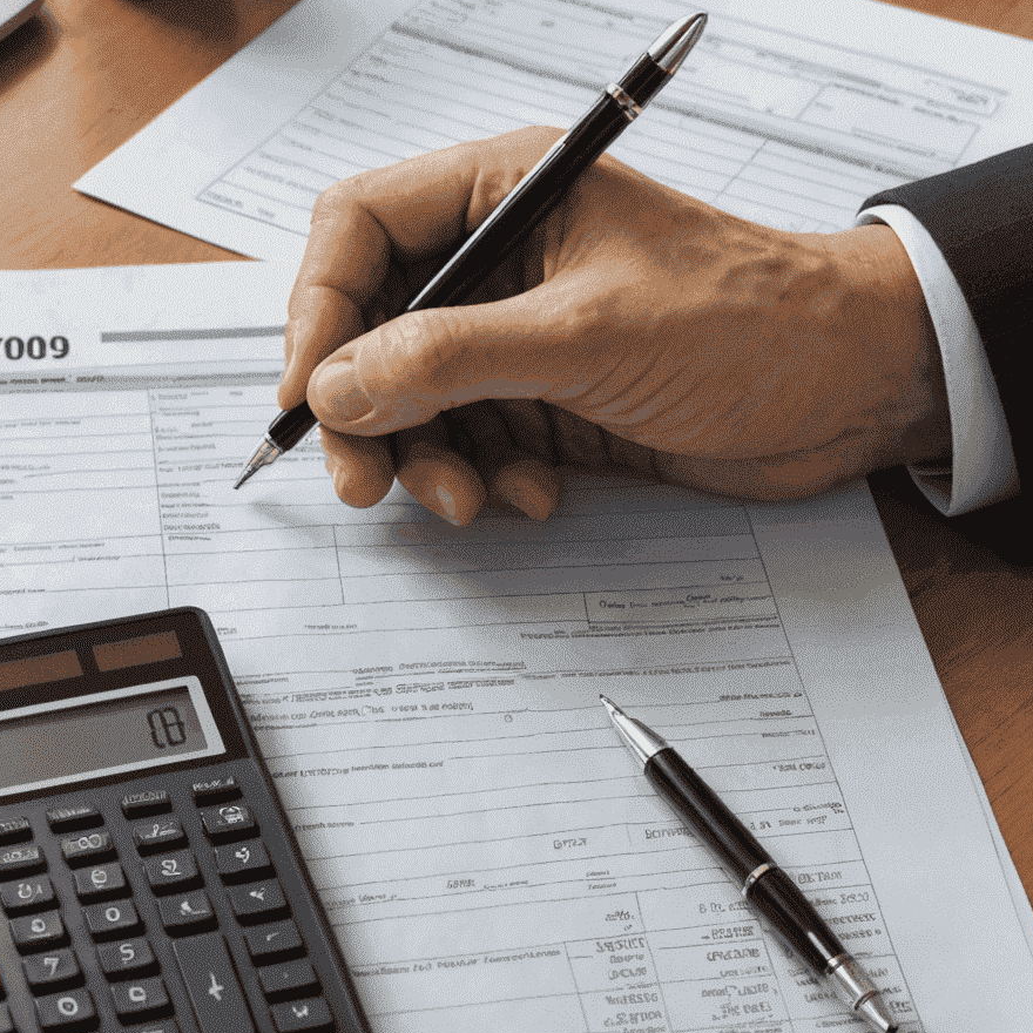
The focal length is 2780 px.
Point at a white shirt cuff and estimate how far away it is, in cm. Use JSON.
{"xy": [960, 379], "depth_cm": 71.4}
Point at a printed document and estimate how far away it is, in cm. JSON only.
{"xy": [554, 53], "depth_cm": 84.4}
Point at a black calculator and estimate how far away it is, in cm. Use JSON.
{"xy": [89, 883], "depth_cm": 61.3}
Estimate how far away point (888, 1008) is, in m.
0.62
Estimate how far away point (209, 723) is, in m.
0.65
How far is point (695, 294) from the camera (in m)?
0.70
